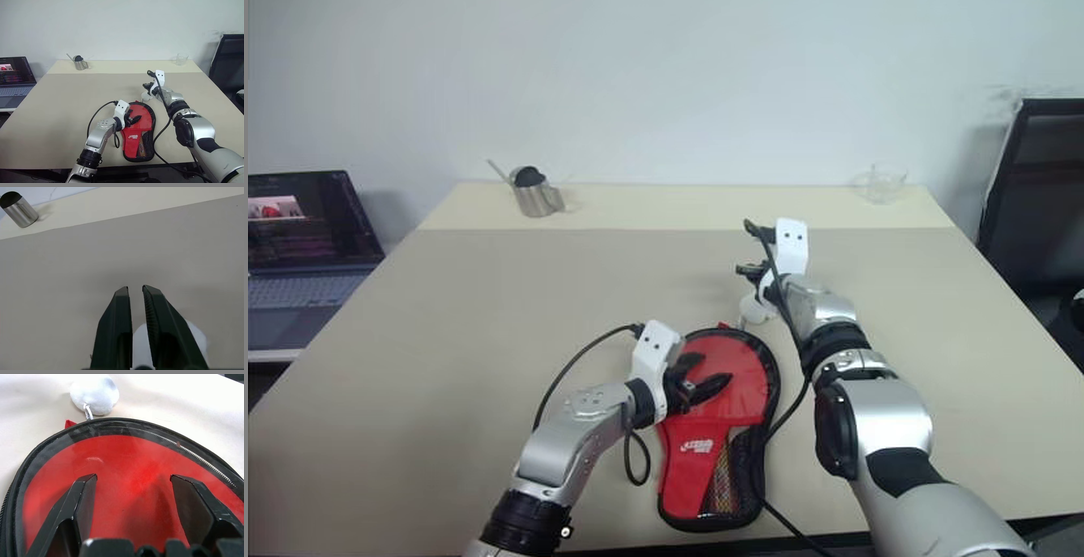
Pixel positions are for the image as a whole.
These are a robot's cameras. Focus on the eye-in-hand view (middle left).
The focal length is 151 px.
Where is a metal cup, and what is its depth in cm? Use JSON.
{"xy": [19, 210], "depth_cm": 39.4}
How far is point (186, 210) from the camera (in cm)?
25.8
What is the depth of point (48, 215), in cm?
43.7
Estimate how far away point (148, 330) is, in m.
0.079
